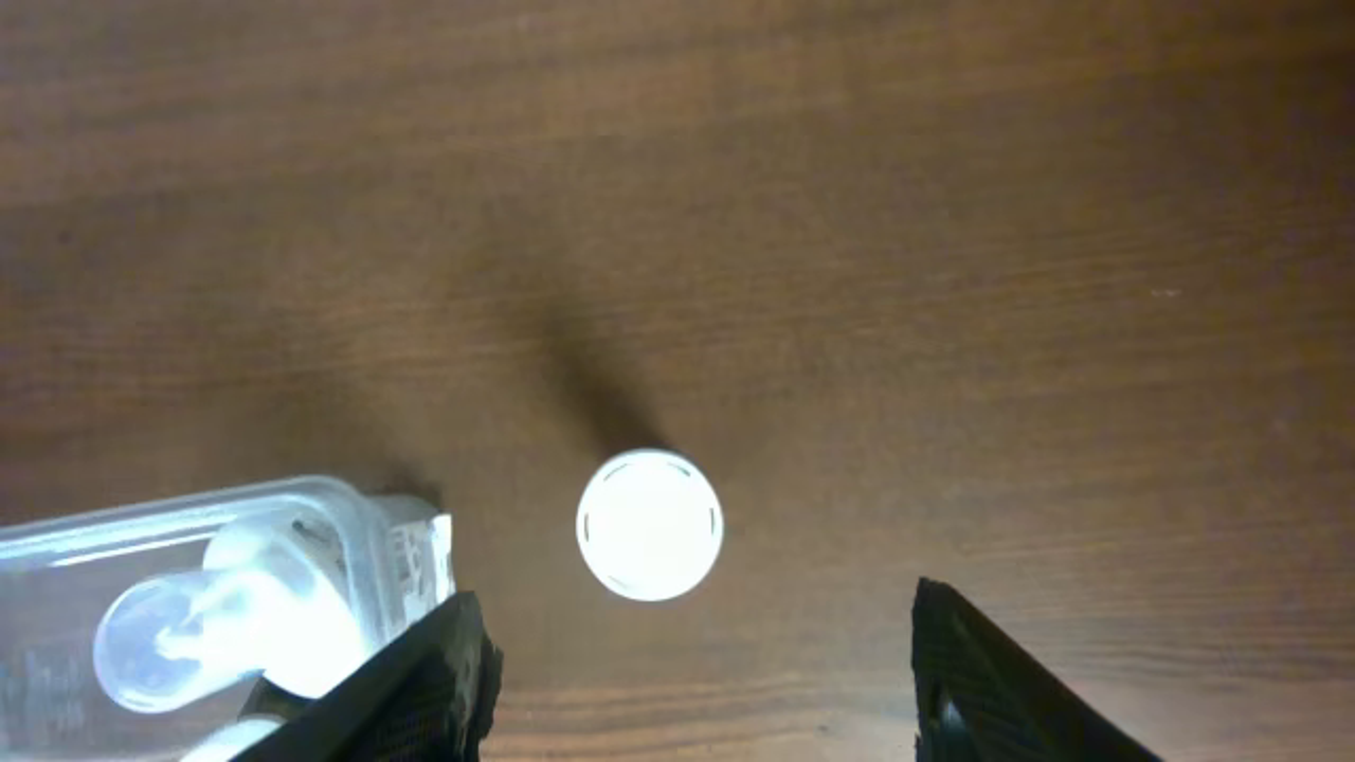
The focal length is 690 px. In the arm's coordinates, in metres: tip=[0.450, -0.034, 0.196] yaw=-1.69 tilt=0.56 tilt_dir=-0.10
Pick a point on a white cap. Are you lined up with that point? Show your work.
White cap: at (651, 519)
Where the gripper would land: (675, 564)
Offset right in the image ≈ -0.006 m
Offset up in the image ≈ 0.010 m
Image right, in the arm's axes = (cos(yaw), sin(yaw)) = (cos(-1.69), sin(-1.69)) = (-0.119, -0.993)
Image up, in the arm's axes = (-sin(yaw), cos(yaw)) = (0.993, -0.119)
Move = offset right * image right + offset up * image up = -0.006 * (-0.119, -0.993) + 0.010 * (0.993, -0.119) = (0.011, 0.005) m
New position = tip + move = (0.450, -0.034) + (0.011, 0.005) = (0.461, -0.029) m
Distance to move = sqrt(0.011^2 + 0.005^2) = 0.012 m
Lined up (within 0.02 m)? 0.012 < 0.02, so yes
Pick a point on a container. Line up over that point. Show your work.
Container: at (185, 600)
Where the gripper would land: (675, 564)
Offset right in the image ≈ -0.122 m
Offset up in the image ≈ -0.011 m
Image right, in the arm's axes = (cos(yaw), sin(yaw)) = (cos(-1.69), sin(-1.69)) = (-0.119, -0.993)
Image up, in the arm's axes = (-sin(yaw), cos(yaw)) = (0.993, -0.119)
Move = offset right * image right + offset up * image up = -0.122 * (-0.119, -0.993) + (-0.011) * (0.993, -0.119) = (0.004, 0.122) m
New position = tip + move = (0.450, -0.034) + (0.004, 0.122) = (0.454, 0.088) m
Distance to move = sqrt(0.004^2 + 0.122^2) = 0.122 m
Lined up already (within 0.02 m)? 0.122 >= 0.02, so no
